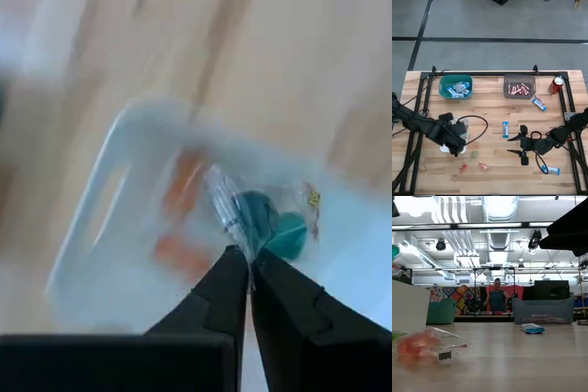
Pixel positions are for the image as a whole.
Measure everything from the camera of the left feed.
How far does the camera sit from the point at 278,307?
7.2 centimetres.

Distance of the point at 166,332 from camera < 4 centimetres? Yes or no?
No.

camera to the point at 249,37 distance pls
25.7 centimetres.

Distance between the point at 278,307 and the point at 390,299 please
20.4 centimetres.

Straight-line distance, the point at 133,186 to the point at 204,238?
7.0 centimetres.

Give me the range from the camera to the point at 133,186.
28.3 centimetres.

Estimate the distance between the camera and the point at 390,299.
23.3 centimetres.

